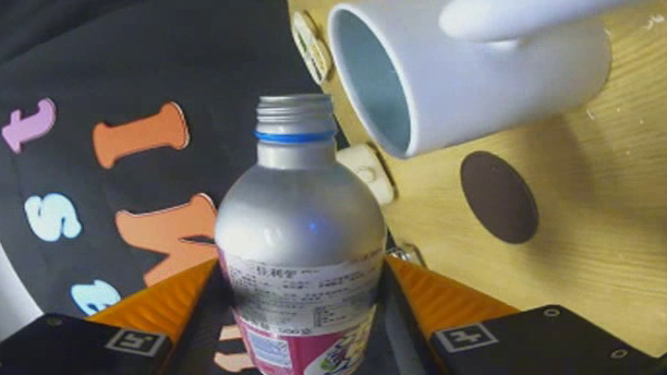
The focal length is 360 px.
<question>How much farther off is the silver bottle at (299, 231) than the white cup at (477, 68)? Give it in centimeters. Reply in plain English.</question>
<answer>The depth gap between the white cup at (477, 68) and the farther silver bottle at (299, 231) is 3.0 cm.</answer>
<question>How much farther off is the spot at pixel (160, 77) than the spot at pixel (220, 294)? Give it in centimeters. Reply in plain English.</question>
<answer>The depth gap between the spot at pixel (220, 294) and the farther spot at pixel (160, 77) is 55.0 cm.</answer>
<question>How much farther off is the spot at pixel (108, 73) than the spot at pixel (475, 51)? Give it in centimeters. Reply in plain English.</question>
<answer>The depth gap between the spot at pixel (475, 51) and the farther spot at pixel (108, 73) is 58.2 cm.</answer>
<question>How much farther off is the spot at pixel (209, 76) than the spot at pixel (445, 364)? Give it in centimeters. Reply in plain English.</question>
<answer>The depth gap between the spot at pixel (445, 364) and the farther spot at pixel (209, 76) is 62.6 cm.</answer>
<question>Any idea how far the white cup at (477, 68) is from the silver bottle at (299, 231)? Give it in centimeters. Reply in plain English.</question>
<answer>The 3D distance between the white cup at (477, 68) and the silver bottle at (299, 231) comes to 7.1 cm.</answer>
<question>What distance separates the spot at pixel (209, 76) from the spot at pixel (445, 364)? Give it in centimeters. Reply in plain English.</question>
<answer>The distance separating the spot at pixel (209, 76) and the spot at pixel (445, 364) is roughly 76.0 cm.</answer>
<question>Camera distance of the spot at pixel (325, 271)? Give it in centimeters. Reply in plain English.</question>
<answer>The spot at pixel (325, 271) has a depth from the camera of 10.9 cm.</answer>
